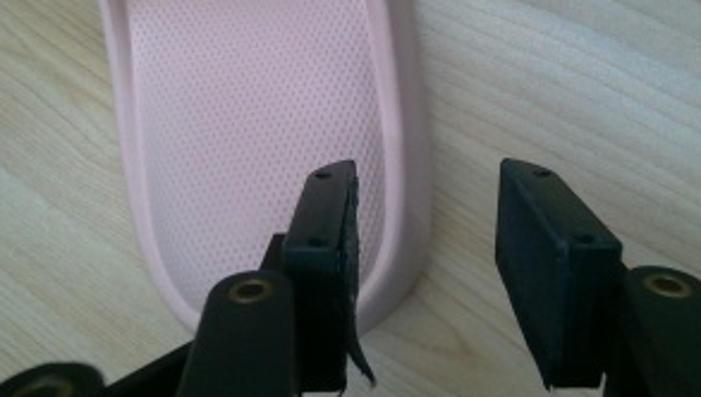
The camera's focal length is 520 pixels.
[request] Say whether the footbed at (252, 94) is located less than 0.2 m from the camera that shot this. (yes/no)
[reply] yes
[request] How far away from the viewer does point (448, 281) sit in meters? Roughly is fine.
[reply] 0.16 m
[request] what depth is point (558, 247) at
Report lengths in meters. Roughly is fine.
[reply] 0.07 m
